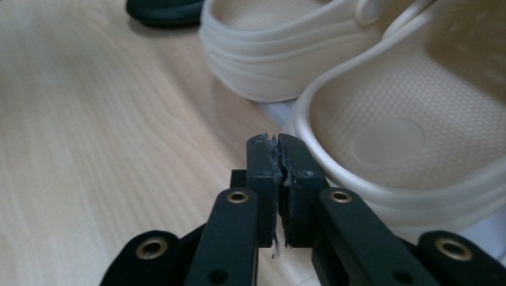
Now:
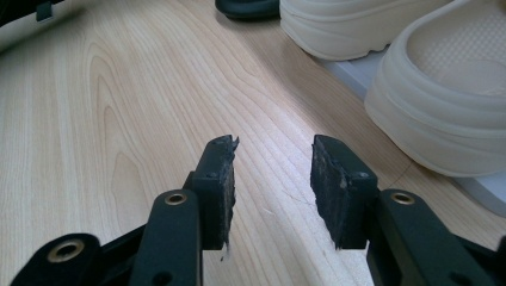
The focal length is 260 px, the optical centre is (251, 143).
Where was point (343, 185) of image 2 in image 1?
on the gripper
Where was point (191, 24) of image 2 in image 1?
[108, 52]
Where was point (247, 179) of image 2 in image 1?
hidden
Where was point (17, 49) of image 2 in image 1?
out of view
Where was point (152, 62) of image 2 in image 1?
[54, 100]
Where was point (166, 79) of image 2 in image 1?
[70, 122]
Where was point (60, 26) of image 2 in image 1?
out of view
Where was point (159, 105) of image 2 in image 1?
[57, 158]
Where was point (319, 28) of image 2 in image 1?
[243, 68]
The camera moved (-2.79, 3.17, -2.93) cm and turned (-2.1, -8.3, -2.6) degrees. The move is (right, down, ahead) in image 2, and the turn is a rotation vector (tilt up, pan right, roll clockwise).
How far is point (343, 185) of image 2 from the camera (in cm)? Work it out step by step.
In image 1: it moves with the camera, so can't triangulate
Estimated depth ≈ 7.8 cm
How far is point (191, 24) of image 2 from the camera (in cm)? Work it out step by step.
In image 1: (108, 52)
Lens distortion: small
Corrected for the turn = (108, 52) rotated by (2.1, 8.3, 2.6) degrees = (156, 42)
Parallax in x = 156 - 191 = -35 px
Pixels from centre = 156 - 251 = -95 px
Depth = (focal length × move right - pixels from centre × move ahead) / parallax = (260 × (-2.79) - (-95) × (-2.93)) / (-35) = (-725.4 - 278.35) / (-35) = -1003.75 / (-35) = 28.7 cm
